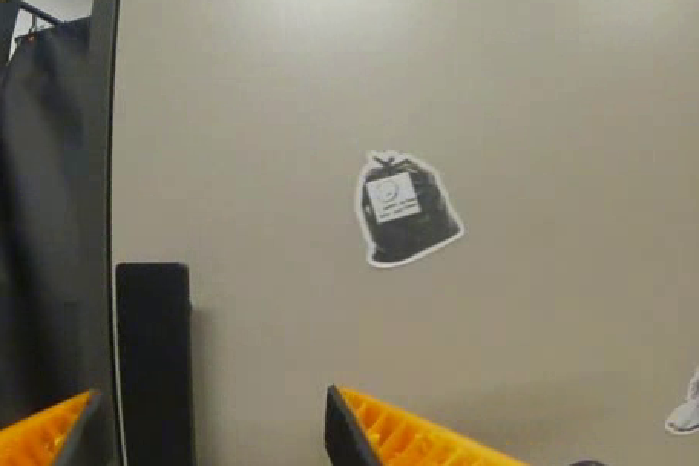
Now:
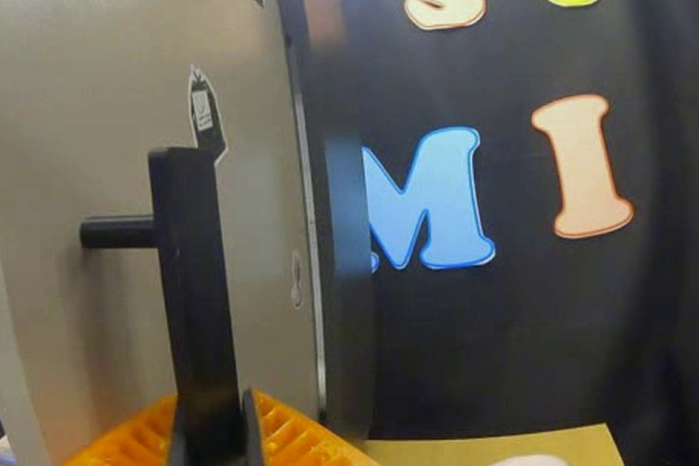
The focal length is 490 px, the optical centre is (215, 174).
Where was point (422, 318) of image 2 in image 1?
hidden
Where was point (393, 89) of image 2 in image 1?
hidden
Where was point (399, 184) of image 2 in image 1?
hidden
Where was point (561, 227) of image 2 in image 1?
hidden
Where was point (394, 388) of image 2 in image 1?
out of view
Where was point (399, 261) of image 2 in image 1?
hidden
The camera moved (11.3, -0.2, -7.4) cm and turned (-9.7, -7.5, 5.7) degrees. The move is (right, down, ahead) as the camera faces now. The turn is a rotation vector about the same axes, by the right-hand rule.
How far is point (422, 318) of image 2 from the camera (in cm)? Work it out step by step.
Match in image 1: hidden, so can't triangulate
Estimated depth ≈ 84.8 cm
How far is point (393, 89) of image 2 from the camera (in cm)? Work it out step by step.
Match in image 1: hidden, so can't triangulate
Estimated depth ≈ 96.3 cm
